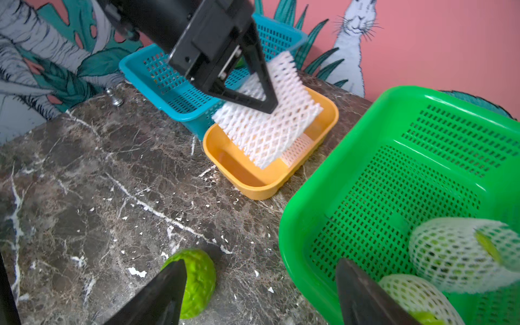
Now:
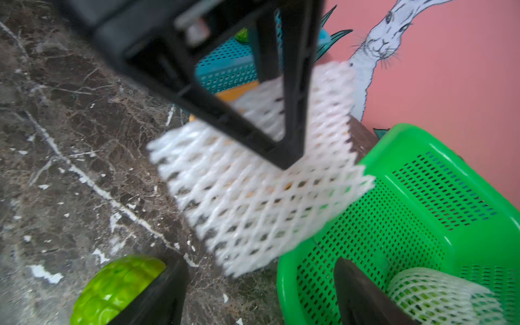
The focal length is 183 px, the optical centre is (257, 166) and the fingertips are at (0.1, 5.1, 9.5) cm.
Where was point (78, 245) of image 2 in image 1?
[151, 251]
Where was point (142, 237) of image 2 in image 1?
[189, 239]
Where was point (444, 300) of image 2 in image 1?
[452, 241]
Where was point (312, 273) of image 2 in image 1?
[328, 243]
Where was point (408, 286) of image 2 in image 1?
[420, 237]
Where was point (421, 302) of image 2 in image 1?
[432, 248]
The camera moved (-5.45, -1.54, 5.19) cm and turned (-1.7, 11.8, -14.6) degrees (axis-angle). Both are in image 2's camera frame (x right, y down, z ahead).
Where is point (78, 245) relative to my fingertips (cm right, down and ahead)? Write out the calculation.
In image 1: (151, 251)
Lens distortion: small, but non-square pixels can throw off triangulation
Depth by eye ~ 19.7 cm
Right of the camera ~ -19.4 cm
Down from the camera ~ 7.9 cm
Offset = (right, down, depth) - fingertips = (-19.4, 7.9, 19.7) - (0.1, 5.1, 9.5) = (-19.5, 2.8, 10.2) cm
Between the fingers? no
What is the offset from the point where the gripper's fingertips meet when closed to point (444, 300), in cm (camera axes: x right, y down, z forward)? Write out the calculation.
In image 1: (452, 241)
Lens distortion: small
Corrected for the turn = (452, 241) rotated by (1.7, -11.8, 14.6) degrees = (365, 258)
Disparity in x = 365 - 444 = -79 px
Pixels from centre = 365 - 257 = 108 px
Depth = (focal length * move right - pixels from centre * move ahead) / disparity = (183 * (-5.45) - 108 * 5.19) / (-79) = (-997.35 - 560.52) / (-79) = -1557.87 / (-79) = 19.7 cm
Right of the camera ~ 20.3 cm
Down from the camera ~ 13.5 cm
Offset = (right, down, depth) - fingertips = (20.3, 13.5, 19.7) - (0.1, 5.1, 9.5) = (20.2, 8.4, 10.2) cm
Between the fingers? no
